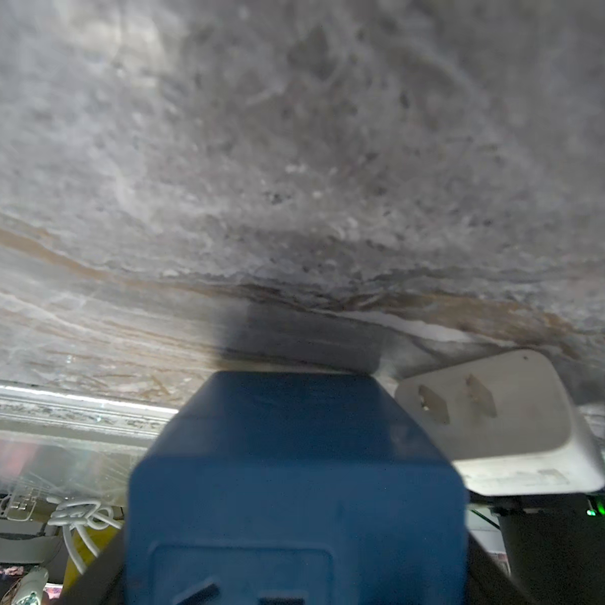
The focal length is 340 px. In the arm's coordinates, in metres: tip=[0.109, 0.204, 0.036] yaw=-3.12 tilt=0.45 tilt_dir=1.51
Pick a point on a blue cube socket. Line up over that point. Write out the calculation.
Blue cube socket: pixel (297, 498)
Spot straight below the gripper: (302, 377)
Offset right in the image: about 0.000 m
Offset up in the image: about 0.037 m, after correcting for the viewing angle (in raw pixels, the point is below the landing spot)
Image right, in the arm's axes = (cos(yaw), sin(yaw)) = (cos(-3.12), sin(-3.12)) = (-1.000, -0.022)
Image up, in the arm's axes = (-sin(yaw), cos(yaw)) = (0.022, -1.000)
Move = offset right * image right + offset up * image up = 0.000 * (-1.000, -0.022) + 0.037 * (0.022, -1.000) = (0.001, -0.037) m
Target = tip + move = (0.109, 0.204) + (0.001, -0.037) = (0.110, 0.167) m
Distance to move = sqrt(0.001^2 + (-0.037)^2) = 0.037 m
Already lined up (within 0.02 m)? 0.037 >= 0.02, so no
